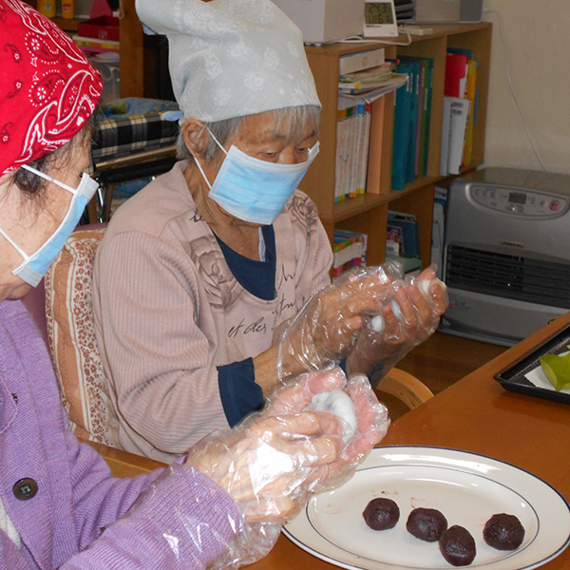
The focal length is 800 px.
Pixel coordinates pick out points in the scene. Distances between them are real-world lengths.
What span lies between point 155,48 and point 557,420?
2.19 m

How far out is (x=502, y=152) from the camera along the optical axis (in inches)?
137

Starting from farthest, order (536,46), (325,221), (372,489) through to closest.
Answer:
(536,46) → (325,221) → (372,489)

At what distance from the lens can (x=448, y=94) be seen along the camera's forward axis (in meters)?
3.36

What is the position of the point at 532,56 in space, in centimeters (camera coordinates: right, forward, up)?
(102, 331, 95)

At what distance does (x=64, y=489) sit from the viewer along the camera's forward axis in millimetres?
1068

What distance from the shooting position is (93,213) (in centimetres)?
266

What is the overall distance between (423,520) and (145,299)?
0.59 metres

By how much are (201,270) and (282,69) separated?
38 centimetres

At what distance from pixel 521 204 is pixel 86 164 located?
2478mm

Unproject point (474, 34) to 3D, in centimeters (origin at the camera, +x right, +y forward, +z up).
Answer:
(80, 338, 106)

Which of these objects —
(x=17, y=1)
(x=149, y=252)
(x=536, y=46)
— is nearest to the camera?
(x=17, y=1)

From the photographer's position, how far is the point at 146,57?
2.94 meters

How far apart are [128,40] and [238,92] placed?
66.5 inches

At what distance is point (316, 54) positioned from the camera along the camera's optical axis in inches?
98.3

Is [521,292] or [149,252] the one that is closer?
[149,252]

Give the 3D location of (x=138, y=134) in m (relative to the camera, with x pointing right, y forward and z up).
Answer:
(-0.40, 2.17, 0.41)

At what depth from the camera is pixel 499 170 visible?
11.0 ft

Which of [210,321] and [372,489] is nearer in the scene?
[372,489]

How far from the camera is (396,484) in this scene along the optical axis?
3.58 feet

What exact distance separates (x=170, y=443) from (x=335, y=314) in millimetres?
370

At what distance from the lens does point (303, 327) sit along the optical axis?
1.46 meters

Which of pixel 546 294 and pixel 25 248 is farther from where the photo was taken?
pixel 546 294
